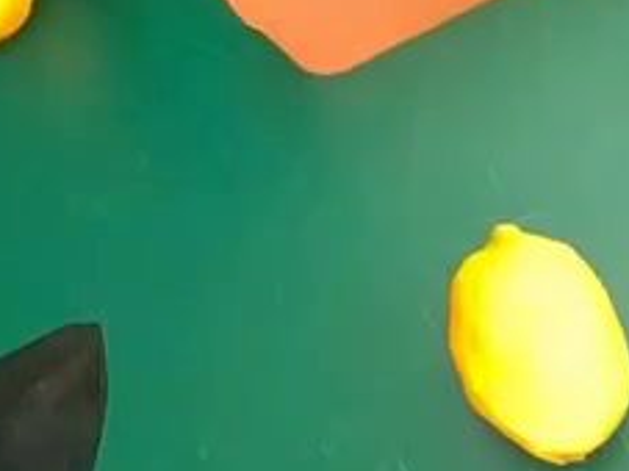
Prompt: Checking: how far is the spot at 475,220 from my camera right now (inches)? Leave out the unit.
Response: 12.2

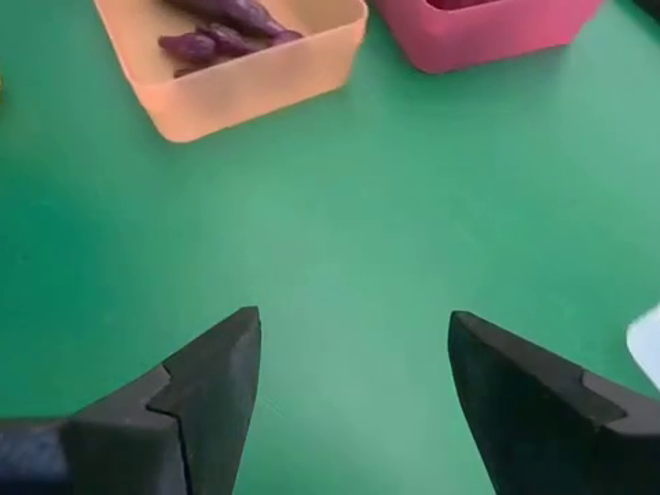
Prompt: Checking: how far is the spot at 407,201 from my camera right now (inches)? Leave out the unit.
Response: 13.4

